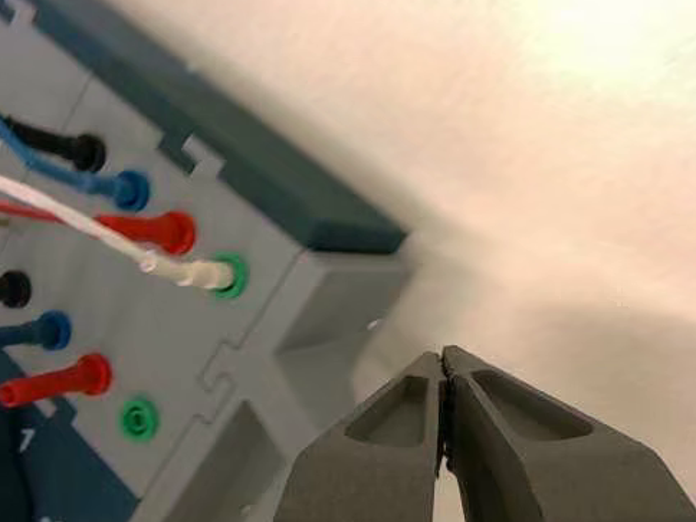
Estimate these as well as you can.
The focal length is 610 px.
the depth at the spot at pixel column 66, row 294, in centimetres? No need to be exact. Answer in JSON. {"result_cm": 21}
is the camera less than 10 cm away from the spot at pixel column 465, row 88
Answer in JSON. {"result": false}
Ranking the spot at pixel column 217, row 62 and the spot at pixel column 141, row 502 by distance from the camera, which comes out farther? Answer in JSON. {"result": "spot at pixel column 217, row 62"}
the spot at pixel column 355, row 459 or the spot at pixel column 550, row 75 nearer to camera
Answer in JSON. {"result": "spot at pixel column 355, row 459"}
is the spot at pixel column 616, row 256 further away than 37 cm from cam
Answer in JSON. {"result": false}
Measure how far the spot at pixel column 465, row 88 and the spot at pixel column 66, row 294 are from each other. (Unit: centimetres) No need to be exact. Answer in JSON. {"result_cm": 17}
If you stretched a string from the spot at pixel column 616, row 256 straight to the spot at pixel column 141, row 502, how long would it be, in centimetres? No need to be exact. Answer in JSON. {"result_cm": 18}
